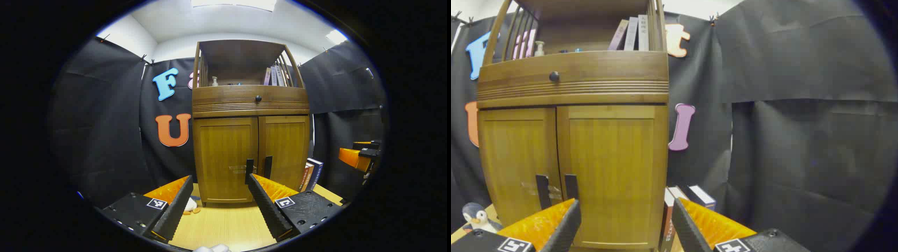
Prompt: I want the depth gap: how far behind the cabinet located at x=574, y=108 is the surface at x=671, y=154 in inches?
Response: Subtracting the depth of the cabinet located at x=574, y=108 from that of the surface at x=671, y=154 gives 27.2 in.

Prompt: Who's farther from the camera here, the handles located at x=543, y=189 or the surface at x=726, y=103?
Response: Of the handles located at x=543, y=189 and the surface at x=726, y=103, the more remote from the camera is the surface at x=726, y=103.

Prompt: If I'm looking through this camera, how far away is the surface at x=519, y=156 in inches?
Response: Along the camera's viewing axis, the surface at x=519, y=156 is 13.6 in out.

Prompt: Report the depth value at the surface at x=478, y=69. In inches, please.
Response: The camera sees the surface at x=478, y=69 at a depth of 19.1 in.

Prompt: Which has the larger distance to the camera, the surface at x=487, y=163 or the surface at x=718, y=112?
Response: From the camera's viewpoint, the farther of the surface at x=487, y=163 and the surface at x=718, y=112 is the surface at x=718, y=112.

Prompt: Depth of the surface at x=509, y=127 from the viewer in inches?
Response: The distance between the lens and the surface at x=509, y=127 is 13.1 in.

